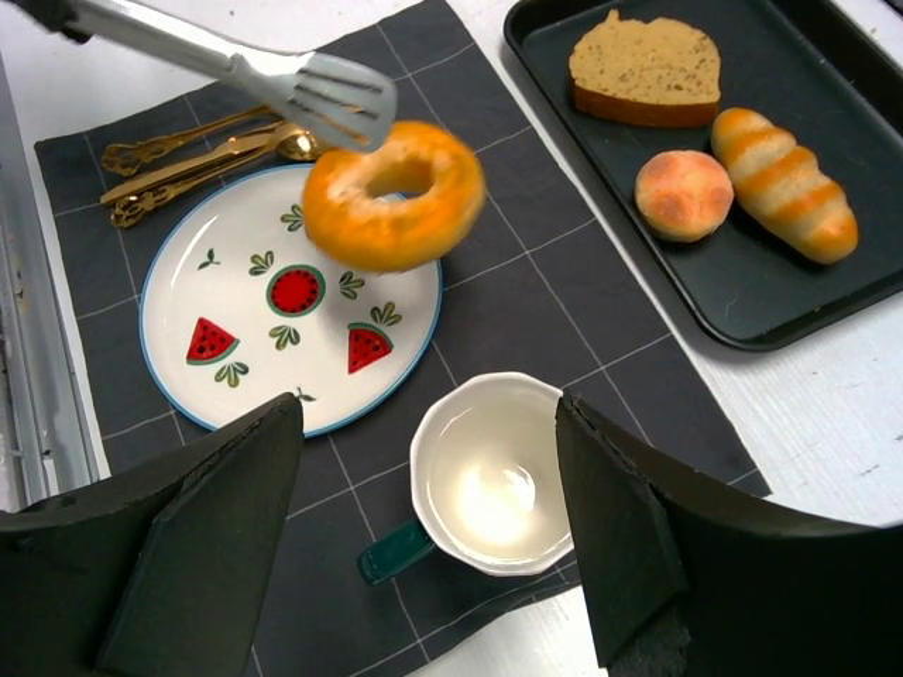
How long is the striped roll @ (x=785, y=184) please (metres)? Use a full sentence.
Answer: The longest measurement of the striped roll @ (x=785, y=184) is around 0.125 m.
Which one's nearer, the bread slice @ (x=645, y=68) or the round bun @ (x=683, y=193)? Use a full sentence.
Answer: Comparing how far the bread slice @ (x=645, y=68) and the round bun @ (x=683, y=193) are from the camera, the nearer is the round bun.
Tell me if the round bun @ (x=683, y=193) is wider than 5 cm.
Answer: Yes
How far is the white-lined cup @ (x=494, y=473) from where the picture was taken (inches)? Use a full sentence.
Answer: In this image, the depth of the white-lined cup @ (x=494, y=473) is roughly 12.9 in.
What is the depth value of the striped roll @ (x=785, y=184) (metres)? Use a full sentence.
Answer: From where the picture was taken, the striped roll @ (x=785, y=184) is about 0.353 m away.
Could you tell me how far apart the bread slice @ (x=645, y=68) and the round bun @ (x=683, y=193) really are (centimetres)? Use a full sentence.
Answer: A string stretched from the bread slice @ (x=645, y=68) to the round bun @ (x=683, y=193) would measure 12.5 cm.
